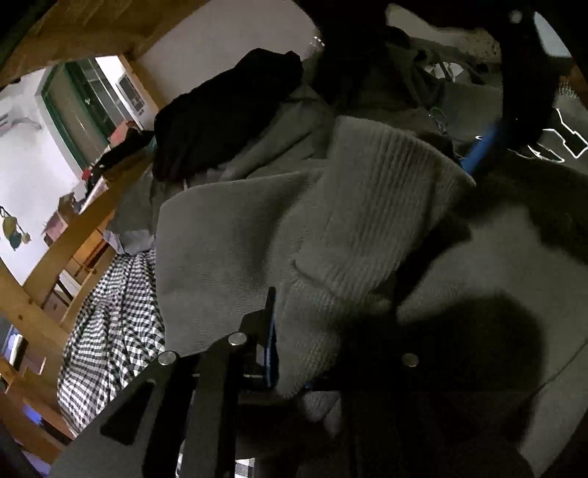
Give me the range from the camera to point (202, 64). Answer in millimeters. Maybe 840 mm.
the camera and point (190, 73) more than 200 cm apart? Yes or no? no
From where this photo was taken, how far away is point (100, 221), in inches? Its depth is about 19.8 in.
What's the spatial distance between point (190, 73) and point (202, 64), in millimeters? It's about 83 mm.
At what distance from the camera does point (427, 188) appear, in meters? It's about 0.062 m away.
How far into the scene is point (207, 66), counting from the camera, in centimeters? Roughly 85.0 cm.
